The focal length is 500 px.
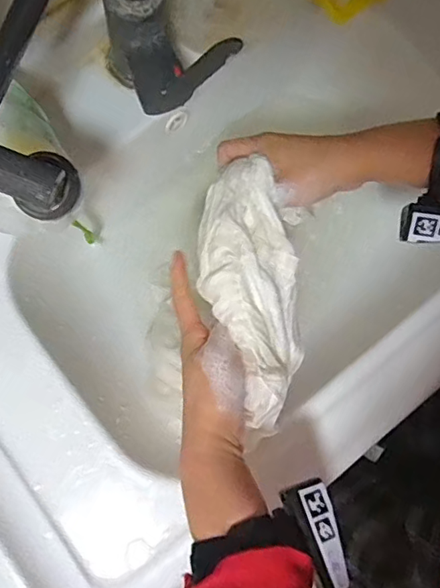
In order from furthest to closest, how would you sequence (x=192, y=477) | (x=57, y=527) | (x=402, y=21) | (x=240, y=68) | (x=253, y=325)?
(x=240, y=68) > (x=402, y=21) > (x=57, y=527) > (x=253, y=325) > (x=192, y=477)

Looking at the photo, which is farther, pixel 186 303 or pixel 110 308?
pixel 110 308

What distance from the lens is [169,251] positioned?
59.6cm

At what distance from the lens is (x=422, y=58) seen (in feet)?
1.72

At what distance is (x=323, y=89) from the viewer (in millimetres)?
579

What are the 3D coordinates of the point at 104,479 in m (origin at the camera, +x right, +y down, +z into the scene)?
(-0.099, 0.158, 0.435)

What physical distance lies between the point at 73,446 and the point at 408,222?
1.090 ft

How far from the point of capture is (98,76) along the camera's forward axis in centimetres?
47.4

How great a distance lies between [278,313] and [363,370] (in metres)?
0.12

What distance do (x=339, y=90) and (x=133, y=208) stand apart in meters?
0.27

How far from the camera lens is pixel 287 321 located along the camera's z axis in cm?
40.2

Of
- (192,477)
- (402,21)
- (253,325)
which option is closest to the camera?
(192,477)

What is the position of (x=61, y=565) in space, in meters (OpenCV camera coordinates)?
(-0.127, 0.217, 0.412)

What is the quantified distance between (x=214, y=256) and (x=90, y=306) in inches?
7.72

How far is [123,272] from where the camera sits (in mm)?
567

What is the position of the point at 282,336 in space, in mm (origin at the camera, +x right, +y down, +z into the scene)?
(48, 32, 396)

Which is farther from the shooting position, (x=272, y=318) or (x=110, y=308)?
(x=110, y=308)

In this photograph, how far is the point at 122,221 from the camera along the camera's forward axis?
1.861ft

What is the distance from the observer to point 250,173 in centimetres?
40.0

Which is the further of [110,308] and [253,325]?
[110,308]

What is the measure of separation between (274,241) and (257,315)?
0.06m

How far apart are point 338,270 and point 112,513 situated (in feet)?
1.12

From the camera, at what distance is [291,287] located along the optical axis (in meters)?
0.41
